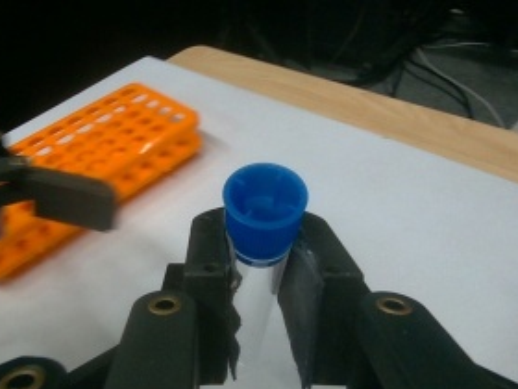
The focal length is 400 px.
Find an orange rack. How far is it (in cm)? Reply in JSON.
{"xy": [128, 138], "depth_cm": 38.1}
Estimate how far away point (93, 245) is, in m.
0.356
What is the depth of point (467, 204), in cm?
31.6
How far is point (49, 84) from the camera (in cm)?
100.7
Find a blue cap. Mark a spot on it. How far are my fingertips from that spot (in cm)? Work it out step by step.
Where the fingertips would meet: pixel (247, 245), depth ≈ 11.2 cm
Blue cap: pixel (263, 193), depth ≈ 8.9 cm
Forward = object depth − fingertip depth = 8.9 − 11.2 = -2.3 cm
Right of the fingertips ≈ 0.2 cm
Down from the fingertips ≈ -1.3 cm
Distance = √(forward² + right² + down²) = √((-2.3)² + 0.2² + (-1.3)²) = 2.6 cm
